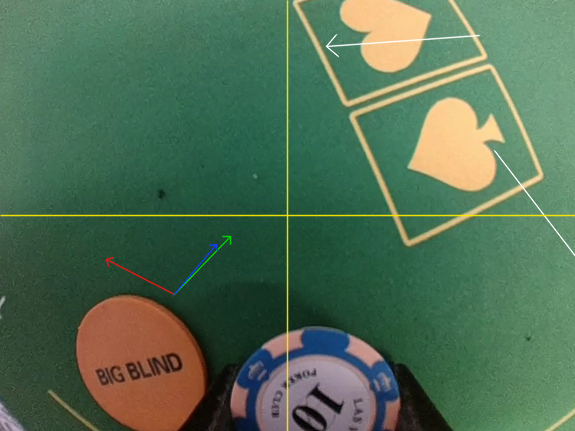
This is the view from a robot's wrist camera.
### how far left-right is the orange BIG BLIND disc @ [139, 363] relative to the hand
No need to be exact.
2 inches to the left

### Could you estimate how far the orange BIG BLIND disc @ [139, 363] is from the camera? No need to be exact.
around 4 inches

